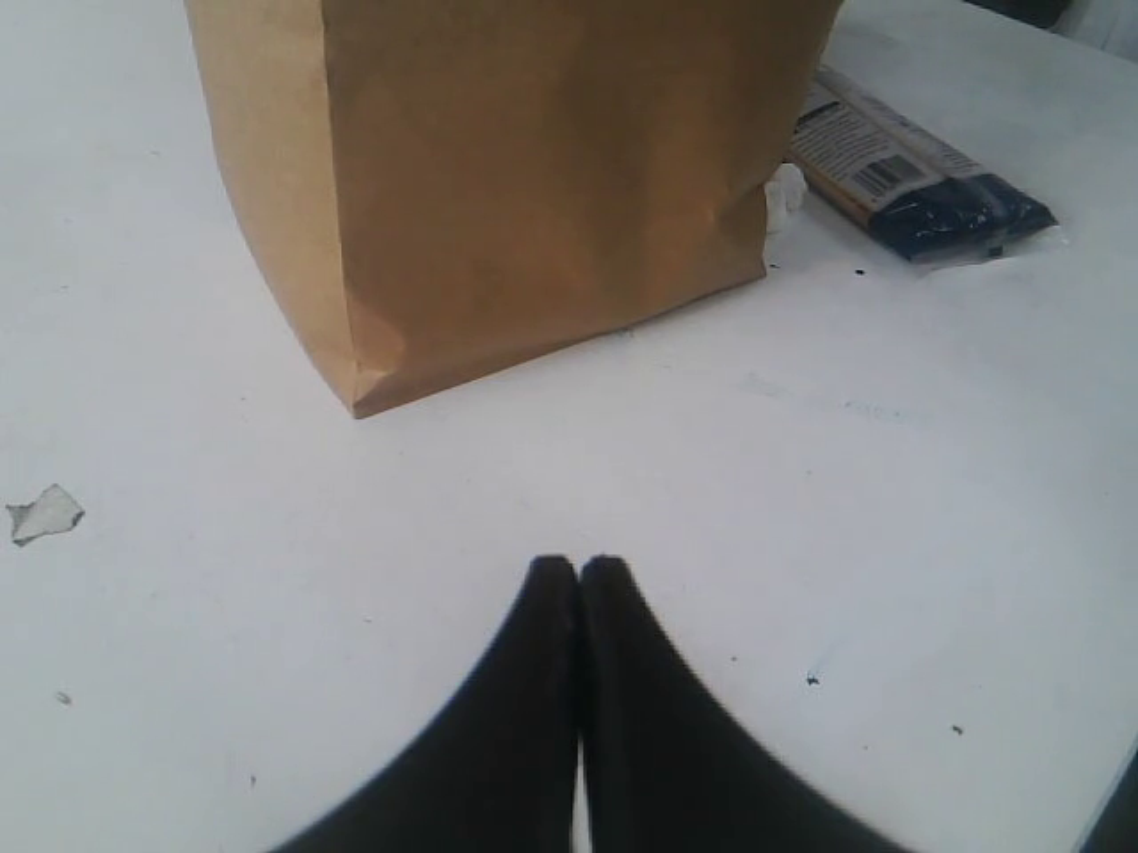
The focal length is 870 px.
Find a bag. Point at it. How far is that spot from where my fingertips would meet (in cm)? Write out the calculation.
Where the fingertips would meet: at (577, 620), depth: about 12.0 cm
Bag: at (516, 178), depth: about 28.1 cm
Ahead = object depth - fingertip depth = 28.1 - 12.0 = 16.1 cm
Right of the fingertips: about -1.7 cm
Down from the fingertips: about -9.9 cm
Straight-line distance = sqrt(ahead^2 + right^2 + down^2) = sqrt(16.1^2 + (-1.7)^2 + (-9.9)^2) = 19.0 cm
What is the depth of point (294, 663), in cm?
25.7
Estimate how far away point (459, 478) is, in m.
0.32
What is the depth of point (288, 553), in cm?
28.5
